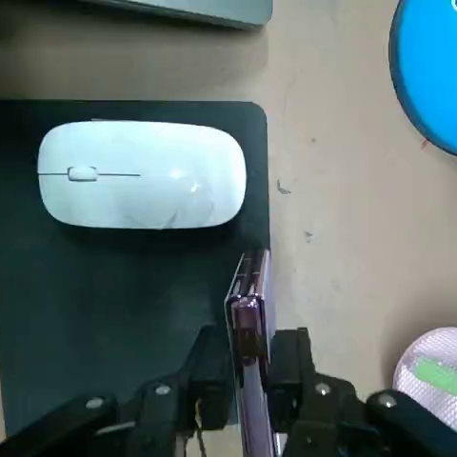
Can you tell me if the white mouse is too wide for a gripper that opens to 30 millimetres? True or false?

True.

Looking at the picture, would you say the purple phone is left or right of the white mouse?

Right.

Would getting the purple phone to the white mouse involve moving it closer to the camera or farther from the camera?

Farther.

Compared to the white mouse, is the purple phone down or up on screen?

Down.

